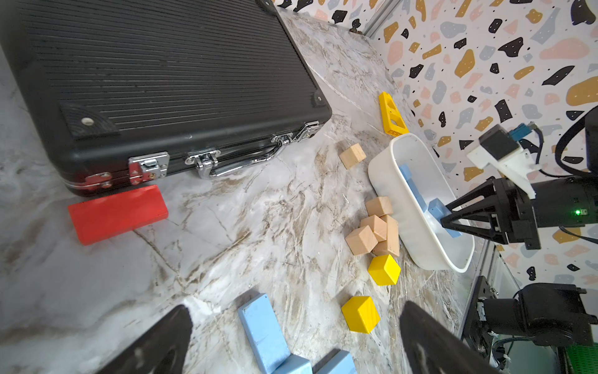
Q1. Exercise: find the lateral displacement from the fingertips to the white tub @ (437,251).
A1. 0.231m to the right

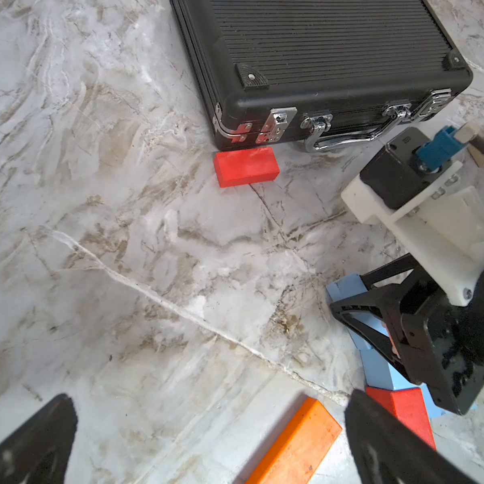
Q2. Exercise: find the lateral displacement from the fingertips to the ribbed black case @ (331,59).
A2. 0.118m to the right

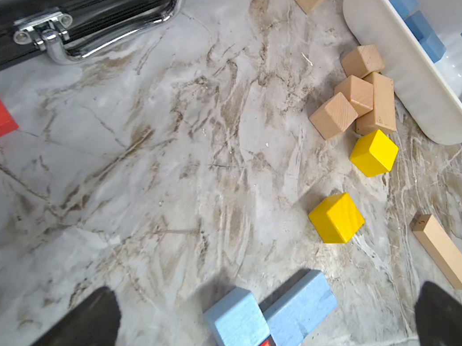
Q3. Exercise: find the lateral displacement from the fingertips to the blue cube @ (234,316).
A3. 0.021m to the left

